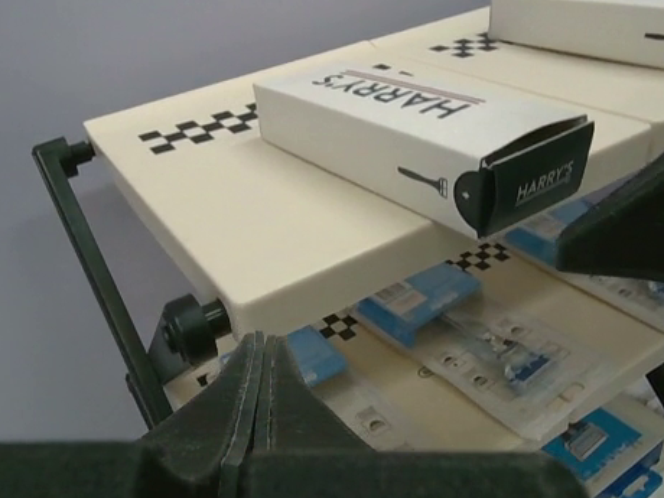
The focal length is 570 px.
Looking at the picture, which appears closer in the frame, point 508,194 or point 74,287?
point 508,194

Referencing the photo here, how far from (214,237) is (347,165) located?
70mm

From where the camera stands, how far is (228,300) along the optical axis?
19.9cm

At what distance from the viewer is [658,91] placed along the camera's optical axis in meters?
0.325

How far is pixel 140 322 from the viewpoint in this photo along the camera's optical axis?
1.601 feet

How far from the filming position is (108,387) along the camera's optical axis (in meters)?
0.512

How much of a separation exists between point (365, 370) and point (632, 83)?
0.262 m

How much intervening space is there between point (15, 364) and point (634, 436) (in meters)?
0.585

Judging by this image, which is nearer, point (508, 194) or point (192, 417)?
point (192, 417)

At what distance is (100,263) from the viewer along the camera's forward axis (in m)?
0.336

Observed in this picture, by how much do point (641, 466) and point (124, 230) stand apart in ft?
1.727

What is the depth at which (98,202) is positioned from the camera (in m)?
0.426

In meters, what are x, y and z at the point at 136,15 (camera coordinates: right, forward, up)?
(-0.140, 0.401, 0.167)

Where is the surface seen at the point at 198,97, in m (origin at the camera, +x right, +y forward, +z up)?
(-0.093, 0.390, 0.104)

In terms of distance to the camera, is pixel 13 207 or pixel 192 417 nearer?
pixel 192 417

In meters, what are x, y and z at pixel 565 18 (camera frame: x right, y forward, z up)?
(0.154, 0.392, 0.153)

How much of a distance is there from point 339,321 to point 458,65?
227mm

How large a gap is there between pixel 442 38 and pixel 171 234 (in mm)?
310

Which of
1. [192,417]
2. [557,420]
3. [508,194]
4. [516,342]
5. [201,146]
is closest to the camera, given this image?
[192,417]

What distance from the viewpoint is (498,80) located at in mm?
369

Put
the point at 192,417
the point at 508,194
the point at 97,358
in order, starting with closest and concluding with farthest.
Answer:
1. the point at 192,417
2. the point at 508,194
3. the point at 97,358

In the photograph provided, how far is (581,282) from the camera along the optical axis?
20.13 inches

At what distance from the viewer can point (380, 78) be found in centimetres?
28.0
